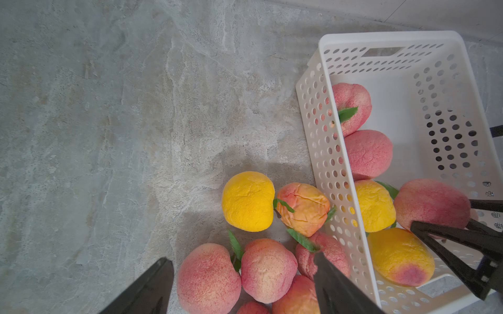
- claw tip to the white perforated basket at 381,36 distance: 302 millimetres
- the pink peach at 429,203 lateral side: right
- distance from camera to the pink peach at 429,203: 228 millimetres
